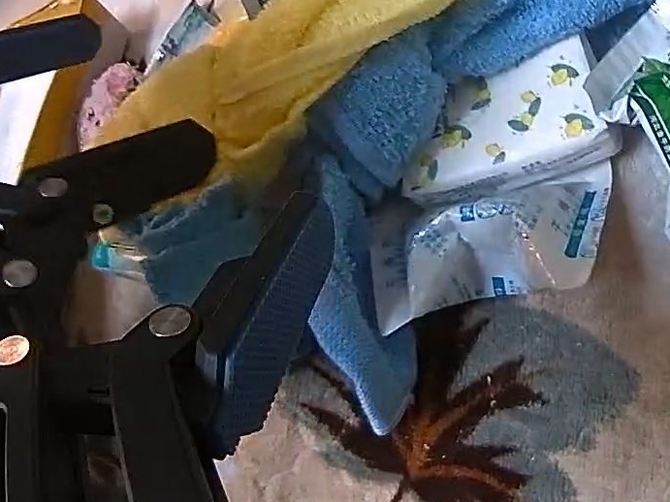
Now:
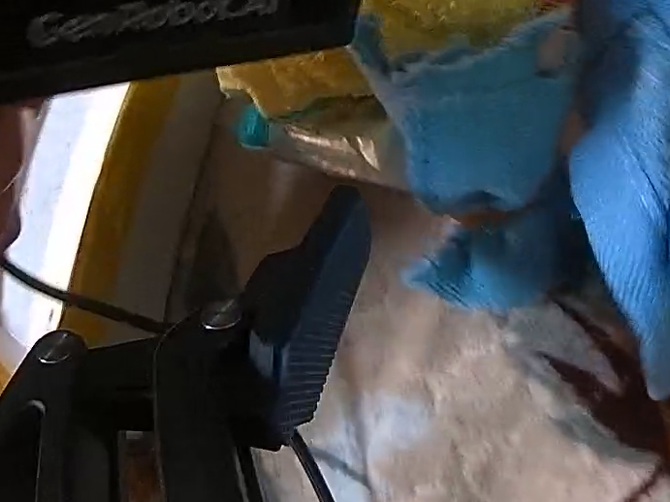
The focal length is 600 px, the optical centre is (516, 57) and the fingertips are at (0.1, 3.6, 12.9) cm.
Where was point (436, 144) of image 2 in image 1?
[166, 282]
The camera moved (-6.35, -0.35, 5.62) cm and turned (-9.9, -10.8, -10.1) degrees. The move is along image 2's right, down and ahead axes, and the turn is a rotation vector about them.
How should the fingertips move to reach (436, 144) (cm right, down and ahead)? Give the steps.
In image 1: (166, 282)
Lens distortion: too large to triangulate
Depth by eye ≈ 13.1 cm
Right of the camera = (x - centre x) · depth / focal length = (436 - 516) · 13.1 / 600 = -1.7 cm
Down from the camera = (y - centre y) · depth / focal length = (144 - 57) · 13.1 / 600 = 1.9 cm
Offset = (right, down, depth) - fingertips = (-1.7, 1.9, 13.1) - (0.1, 3.6, 12.9) = (-1.8, -1.7, 0.2) cm
Would the fingertips close on that exact spot? maybe
